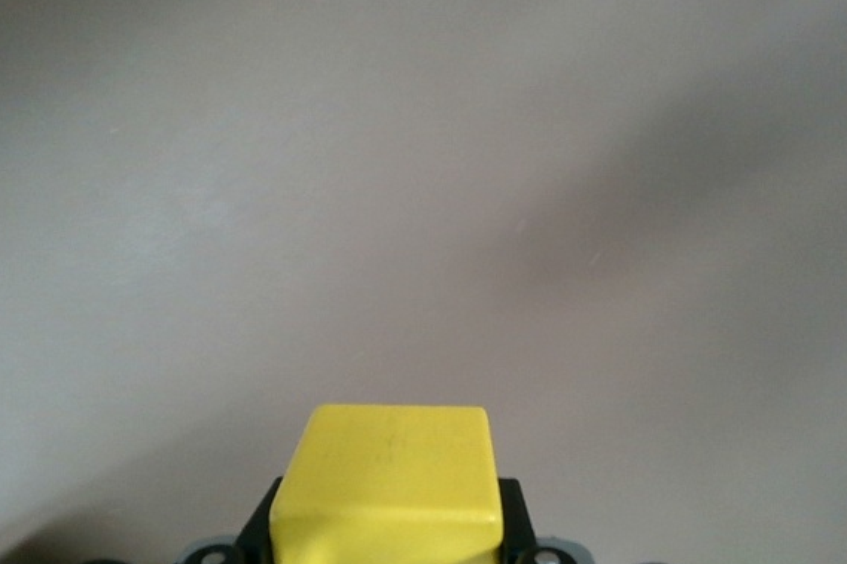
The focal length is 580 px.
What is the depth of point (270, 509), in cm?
13.5
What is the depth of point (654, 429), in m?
0.518
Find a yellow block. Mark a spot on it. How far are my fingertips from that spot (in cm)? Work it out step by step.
Where the fingertips would meet: pixel (400, 509), depth ≈ 16.4 cm
Yellow block: pixel (386, 527), depth ≈ 12.1 cm
Ahead = object depth - fingertip depth = 12.1 - 16.4 = -4.3 cm
Right of the fingertips ≈ 0.0 cm
Down from the fingertips ≈ -1.2 cm
Straight-line distance = sqrt(ahead^2 + right^2 + down^2) = sqrt((-4.3)^2 + 0.0^2 + (-1.2)^2) = 4.5 cm
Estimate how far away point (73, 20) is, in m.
0.410
